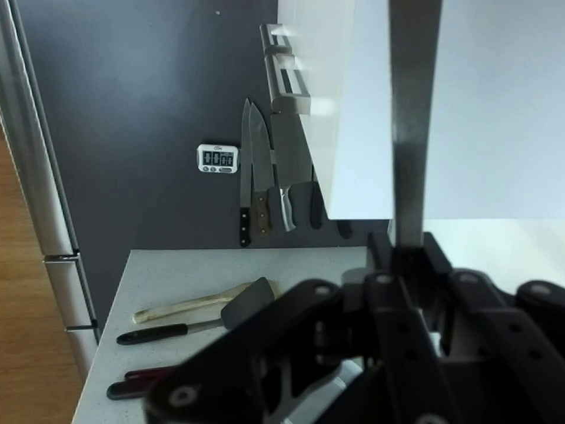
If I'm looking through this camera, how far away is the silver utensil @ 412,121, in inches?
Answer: 4.6 inches from the camera.
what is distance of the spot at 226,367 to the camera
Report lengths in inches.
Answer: The camera is 3.6 inches from the spot at 226,367.
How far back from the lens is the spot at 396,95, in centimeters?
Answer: Looks like 11.5 centimeters.
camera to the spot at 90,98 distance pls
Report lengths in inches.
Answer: 36.2 inches.
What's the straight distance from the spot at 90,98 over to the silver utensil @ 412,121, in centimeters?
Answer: The distance is about 93.0 centimeters.
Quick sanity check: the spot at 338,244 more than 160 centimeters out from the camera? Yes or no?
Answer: No.
